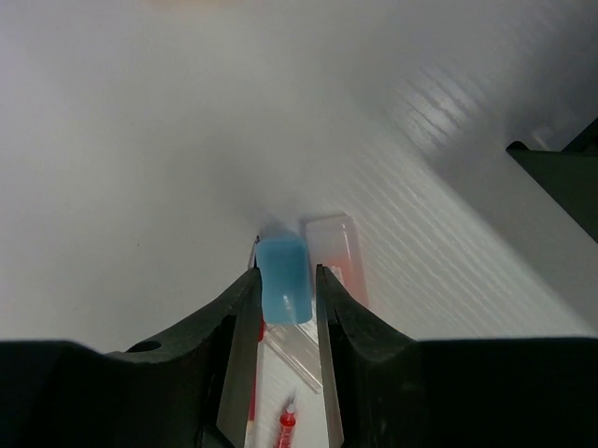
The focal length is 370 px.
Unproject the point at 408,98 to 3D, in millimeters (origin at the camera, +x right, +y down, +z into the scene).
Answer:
(47, -56, 160)

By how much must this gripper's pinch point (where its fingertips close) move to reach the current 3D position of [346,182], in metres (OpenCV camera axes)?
(0.026, -0.040, 0.022)

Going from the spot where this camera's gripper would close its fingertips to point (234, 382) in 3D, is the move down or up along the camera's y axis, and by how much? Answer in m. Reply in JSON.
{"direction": "down", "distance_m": 0.019}

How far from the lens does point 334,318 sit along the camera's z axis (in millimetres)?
91

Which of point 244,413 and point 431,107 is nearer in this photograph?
point 244,413

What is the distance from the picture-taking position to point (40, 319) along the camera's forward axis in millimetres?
209

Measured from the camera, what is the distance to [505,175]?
0.534 ft

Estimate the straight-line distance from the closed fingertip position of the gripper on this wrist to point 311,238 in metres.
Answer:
0.033

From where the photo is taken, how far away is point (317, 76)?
0.531 ft

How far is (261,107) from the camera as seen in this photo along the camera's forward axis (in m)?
0.168

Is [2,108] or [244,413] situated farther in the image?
[2,108]

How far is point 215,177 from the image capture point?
17.8 cm

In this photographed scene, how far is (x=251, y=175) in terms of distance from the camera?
175mm

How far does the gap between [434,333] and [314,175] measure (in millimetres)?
99

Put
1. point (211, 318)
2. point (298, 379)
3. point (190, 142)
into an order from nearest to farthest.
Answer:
point (211, 318) < point (190, 142) < point (298, 379)

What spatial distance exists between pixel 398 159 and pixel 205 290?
11.7 cm

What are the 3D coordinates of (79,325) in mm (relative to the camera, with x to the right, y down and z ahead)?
(-125, 56, 207)

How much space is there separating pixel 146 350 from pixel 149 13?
0.513 ft

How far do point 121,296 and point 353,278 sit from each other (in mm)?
125

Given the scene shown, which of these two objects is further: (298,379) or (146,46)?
(298,379)

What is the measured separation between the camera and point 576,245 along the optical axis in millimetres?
166

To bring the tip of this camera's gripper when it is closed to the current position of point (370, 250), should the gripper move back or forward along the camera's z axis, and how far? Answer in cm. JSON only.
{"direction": "forward", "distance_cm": 2.8}

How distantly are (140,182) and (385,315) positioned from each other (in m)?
0.139

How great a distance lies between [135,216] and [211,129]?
60 millimetres

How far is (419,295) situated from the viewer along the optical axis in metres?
0.180

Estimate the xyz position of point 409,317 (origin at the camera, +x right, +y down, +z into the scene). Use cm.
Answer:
(5.4, 4.5, 18.4)

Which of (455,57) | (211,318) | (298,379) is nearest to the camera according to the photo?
(211,318)
